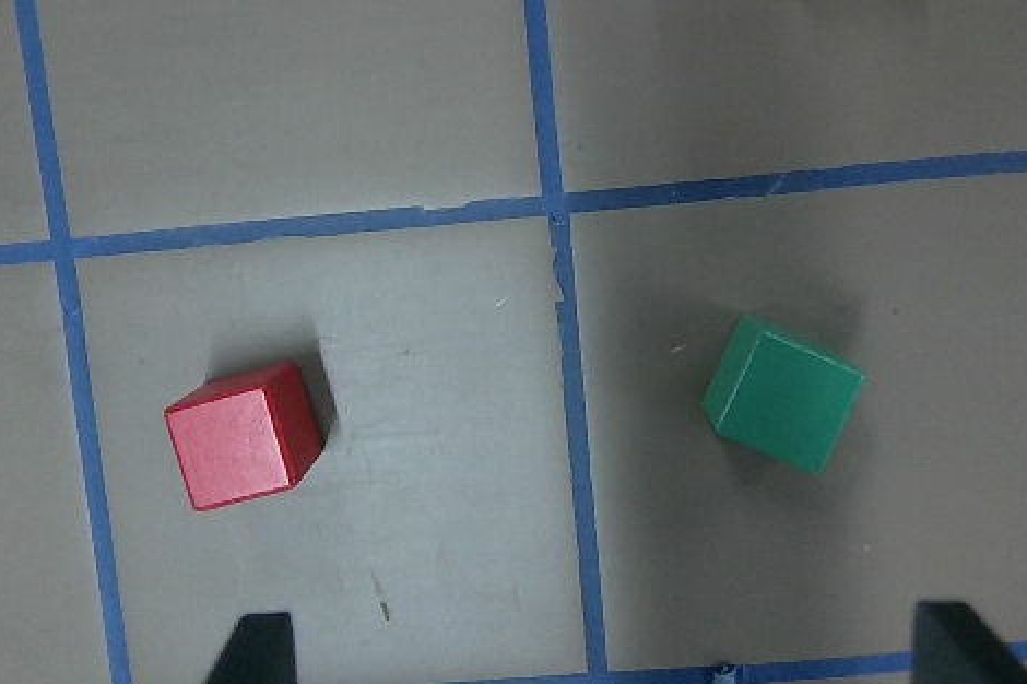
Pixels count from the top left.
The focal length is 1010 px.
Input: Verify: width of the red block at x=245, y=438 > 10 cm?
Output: no
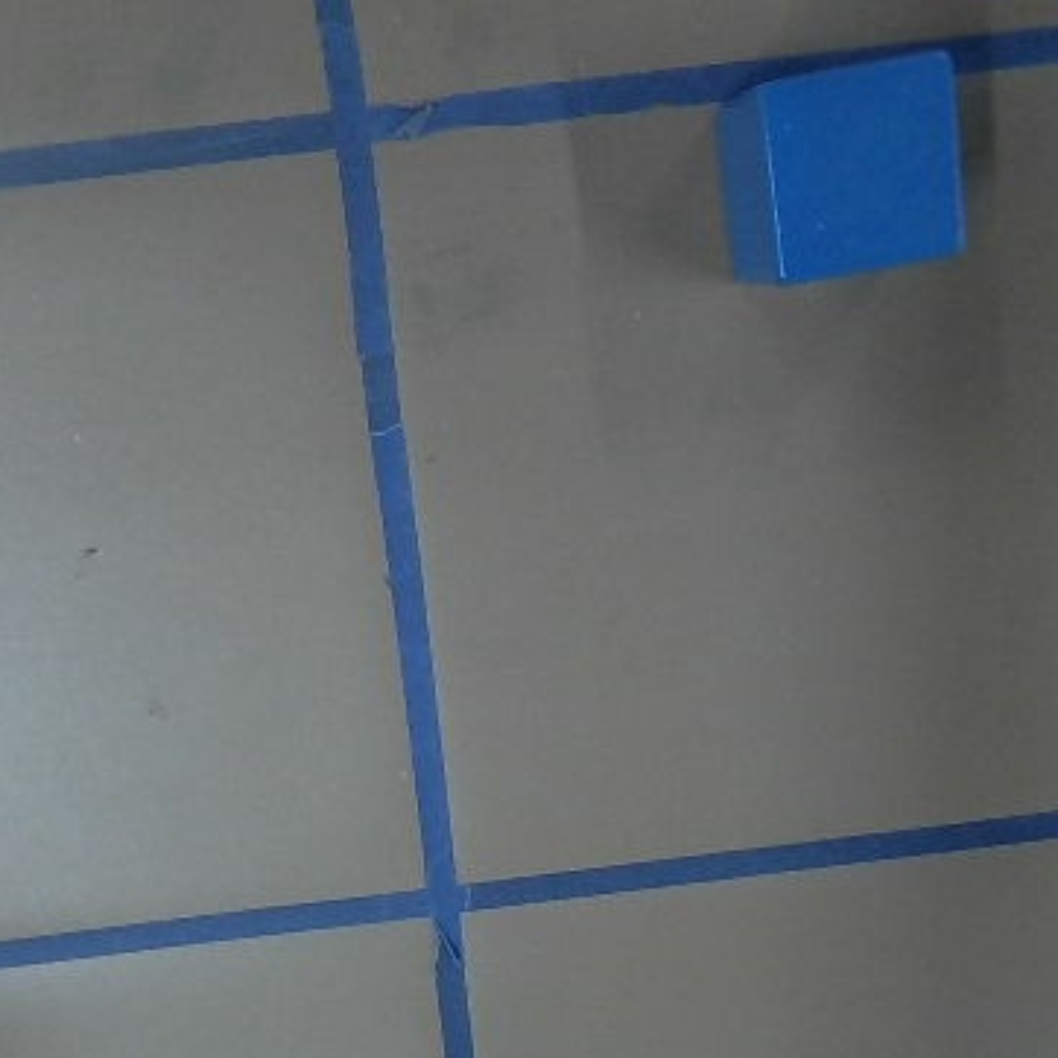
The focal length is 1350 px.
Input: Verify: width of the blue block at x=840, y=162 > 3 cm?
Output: yes
